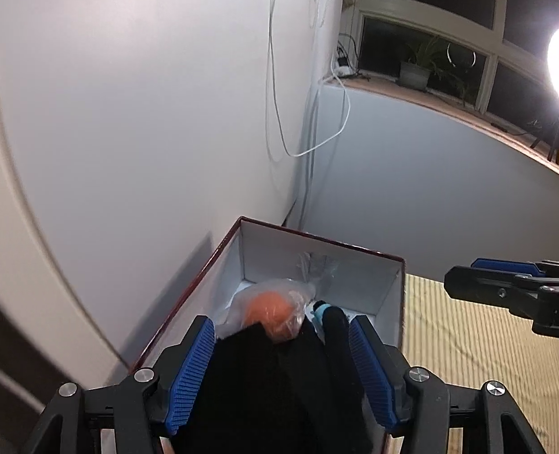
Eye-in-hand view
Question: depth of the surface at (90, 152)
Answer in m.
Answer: 0.123

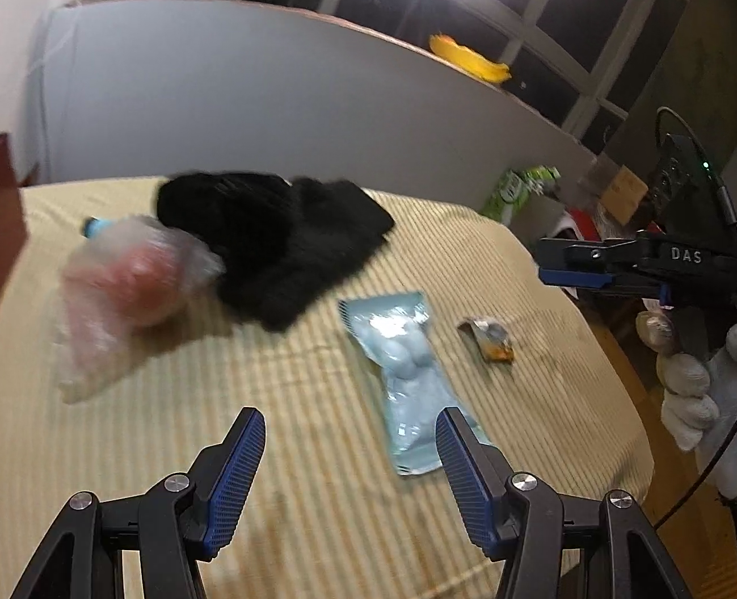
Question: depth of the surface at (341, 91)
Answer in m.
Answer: 0.601

